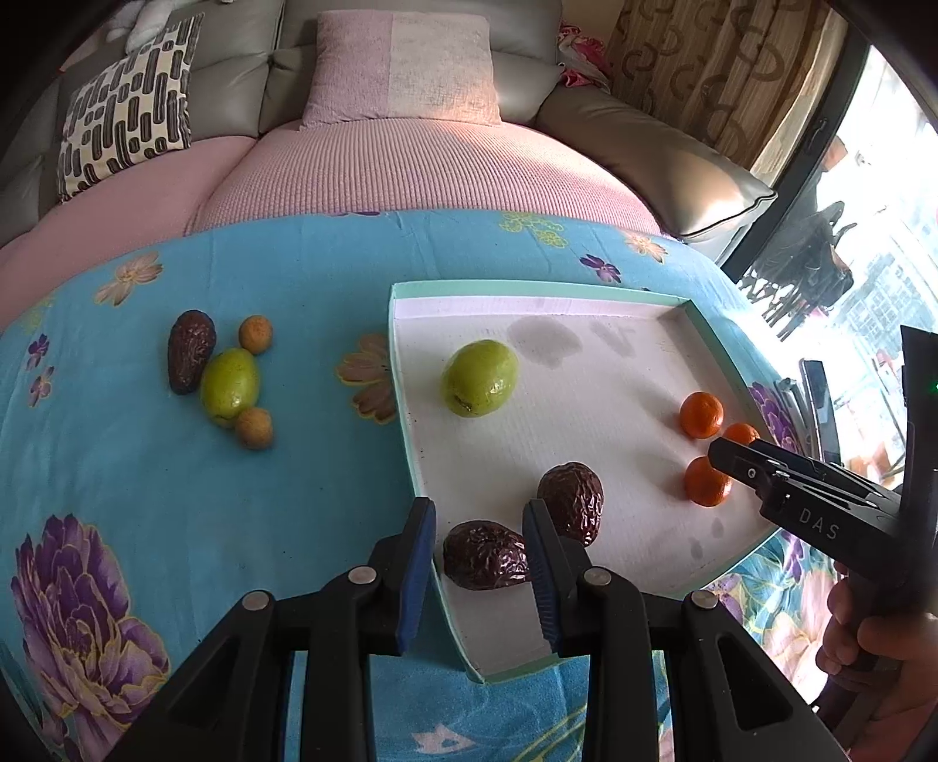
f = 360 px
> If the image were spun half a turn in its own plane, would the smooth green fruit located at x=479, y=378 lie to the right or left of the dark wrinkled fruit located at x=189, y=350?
left
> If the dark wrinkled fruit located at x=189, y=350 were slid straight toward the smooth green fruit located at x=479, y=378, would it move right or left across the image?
right
